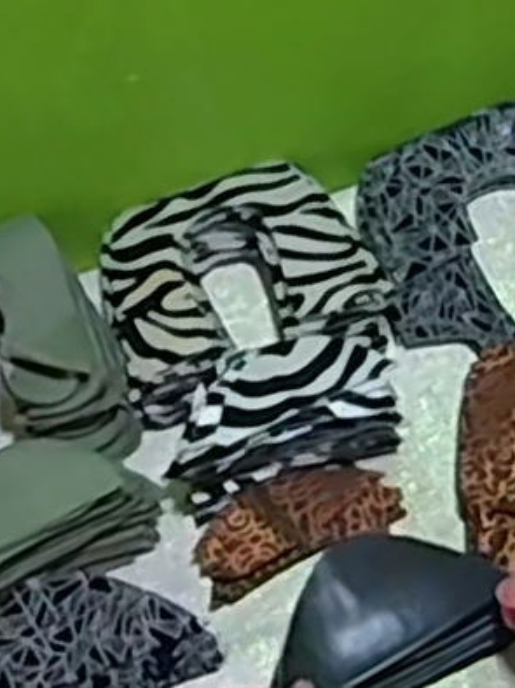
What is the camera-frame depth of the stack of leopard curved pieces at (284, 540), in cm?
67.4
